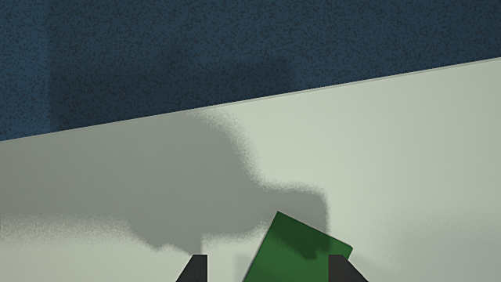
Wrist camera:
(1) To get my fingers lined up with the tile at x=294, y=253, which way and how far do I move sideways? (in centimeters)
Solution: right by 2.0
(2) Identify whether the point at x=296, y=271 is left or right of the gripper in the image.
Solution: right
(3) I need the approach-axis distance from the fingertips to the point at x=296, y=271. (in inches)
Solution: 1.4
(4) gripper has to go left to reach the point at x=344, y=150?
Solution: nope
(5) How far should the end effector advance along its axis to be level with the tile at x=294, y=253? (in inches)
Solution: 1.4
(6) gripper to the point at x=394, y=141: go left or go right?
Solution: right
